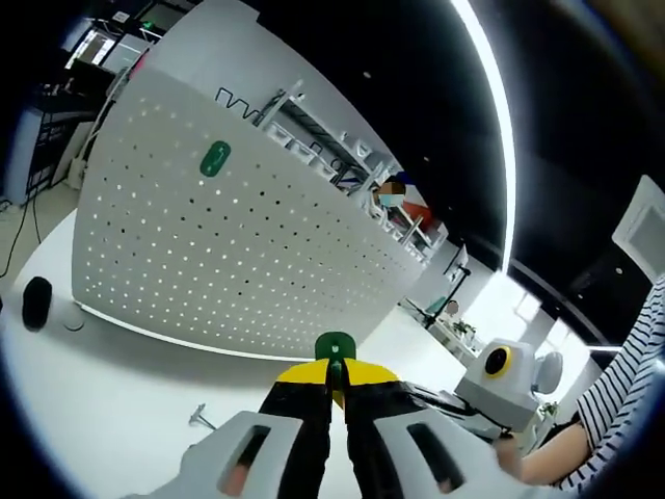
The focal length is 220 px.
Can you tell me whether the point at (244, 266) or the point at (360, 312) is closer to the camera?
The point at (244, 266)

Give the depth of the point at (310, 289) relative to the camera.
Approximately 395 millimetres

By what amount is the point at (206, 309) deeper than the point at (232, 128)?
Approximately 101 millimetres

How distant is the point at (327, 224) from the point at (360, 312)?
Approximately 267 millimetres

